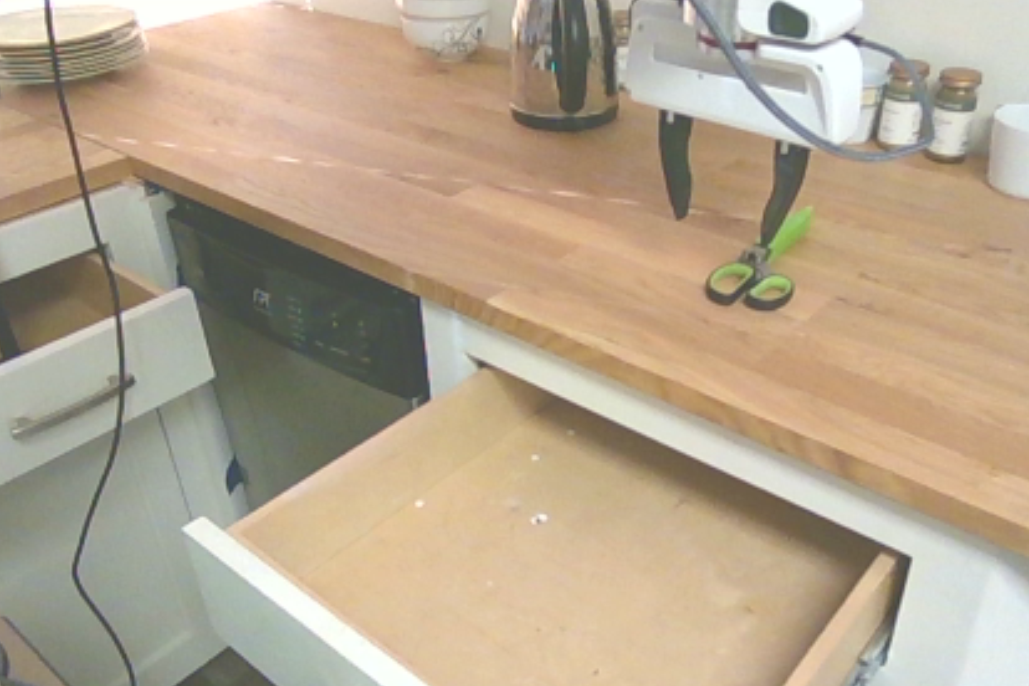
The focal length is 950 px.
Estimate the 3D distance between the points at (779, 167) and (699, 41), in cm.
11.3
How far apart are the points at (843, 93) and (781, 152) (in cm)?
7.3
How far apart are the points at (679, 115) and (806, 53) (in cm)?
13.8
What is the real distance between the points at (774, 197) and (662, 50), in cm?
14.6
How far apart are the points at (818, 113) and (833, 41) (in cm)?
5.1
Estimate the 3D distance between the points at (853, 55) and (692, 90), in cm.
12.9
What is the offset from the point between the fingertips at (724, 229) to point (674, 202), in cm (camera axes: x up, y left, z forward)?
2.5, 4.1, 1.1
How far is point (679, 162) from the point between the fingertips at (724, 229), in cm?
6.8
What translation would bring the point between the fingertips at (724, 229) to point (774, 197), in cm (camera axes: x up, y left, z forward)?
1.8, -2.8, -6.1
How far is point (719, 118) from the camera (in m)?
0.743
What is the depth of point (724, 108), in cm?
73.6
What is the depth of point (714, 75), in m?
0.730
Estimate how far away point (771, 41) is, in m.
0.675
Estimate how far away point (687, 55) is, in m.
0.741
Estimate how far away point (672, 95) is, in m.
0.764
